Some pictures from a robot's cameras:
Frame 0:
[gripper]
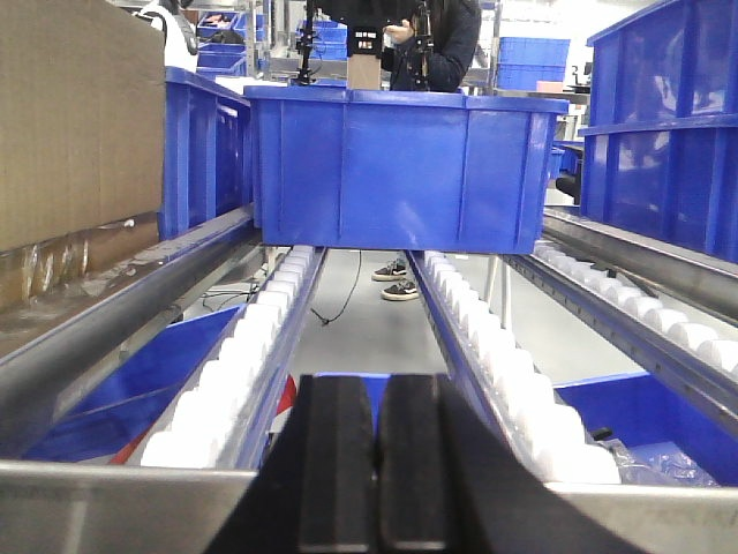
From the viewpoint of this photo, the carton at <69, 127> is 0.341 m away.
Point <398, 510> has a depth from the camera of 0.074 m.
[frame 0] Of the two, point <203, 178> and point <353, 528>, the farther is point <203, 178>.
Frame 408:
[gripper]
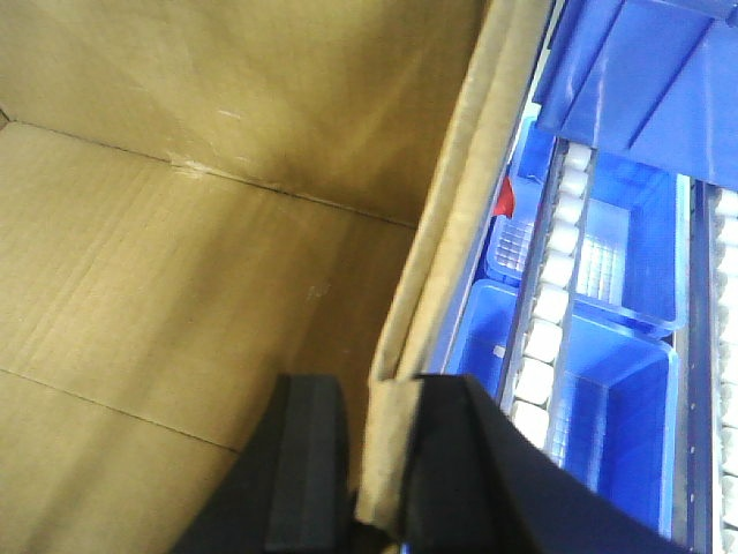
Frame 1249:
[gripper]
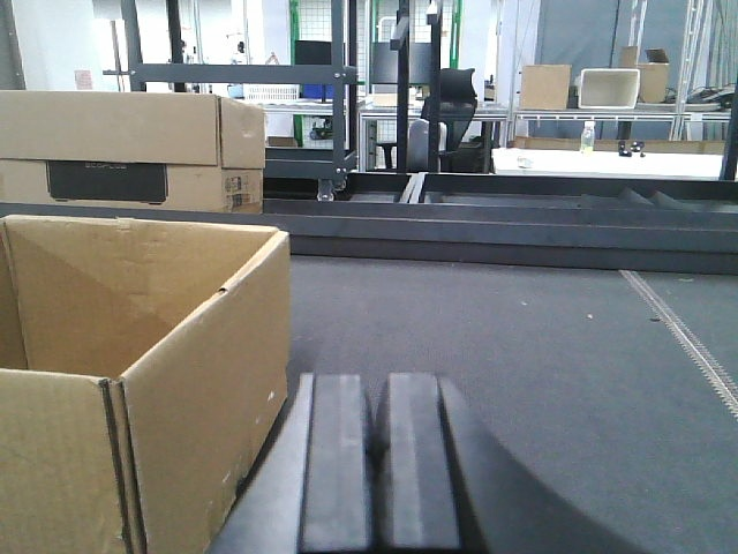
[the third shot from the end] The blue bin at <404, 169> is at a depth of 0.628 m.
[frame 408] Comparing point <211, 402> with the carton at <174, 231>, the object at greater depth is the carton at <174, 231>.
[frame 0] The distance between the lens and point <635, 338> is 0.421 m.
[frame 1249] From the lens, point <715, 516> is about 0.468 m away.
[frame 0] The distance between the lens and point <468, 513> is 0.071 m.
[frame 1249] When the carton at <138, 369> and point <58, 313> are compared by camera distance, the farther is point <58, 313>.
